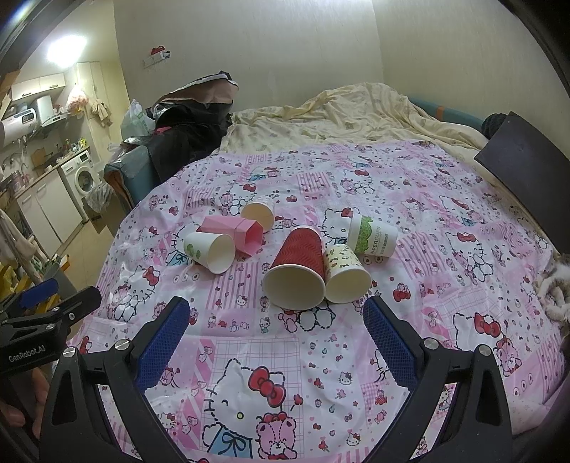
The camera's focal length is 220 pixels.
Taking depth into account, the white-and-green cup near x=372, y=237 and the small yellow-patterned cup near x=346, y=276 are 3.5 inches apart.
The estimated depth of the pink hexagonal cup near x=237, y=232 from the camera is 15.2 inches.
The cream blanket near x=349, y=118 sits 44.3 inches from the camera.
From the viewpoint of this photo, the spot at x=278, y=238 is 17.1 inches away.
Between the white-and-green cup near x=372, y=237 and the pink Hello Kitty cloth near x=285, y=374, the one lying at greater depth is the white-and-green cup.
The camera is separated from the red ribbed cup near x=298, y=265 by 10.4 inches.
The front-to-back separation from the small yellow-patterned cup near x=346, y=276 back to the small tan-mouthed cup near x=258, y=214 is 6.1 inches.
